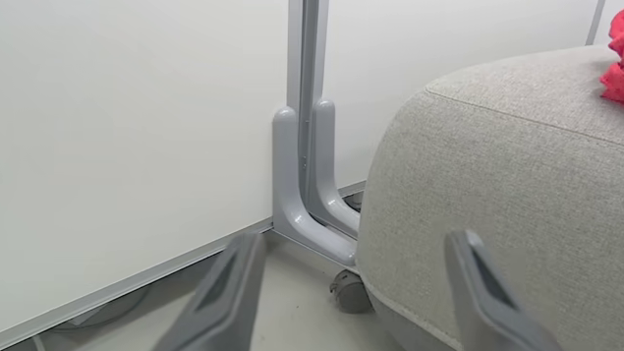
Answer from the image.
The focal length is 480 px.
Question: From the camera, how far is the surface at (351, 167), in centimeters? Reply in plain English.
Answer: Roughly 82.7 cm.

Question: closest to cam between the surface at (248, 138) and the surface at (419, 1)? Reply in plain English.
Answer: the surface at (248, 138)

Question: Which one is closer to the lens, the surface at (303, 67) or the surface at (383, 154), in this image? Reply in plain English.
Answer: The surface at (383, 154), by the look of it.

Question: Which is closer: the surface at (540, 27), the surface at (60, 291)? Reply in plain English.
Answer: The surface at (60, 291) is nearer the lens.

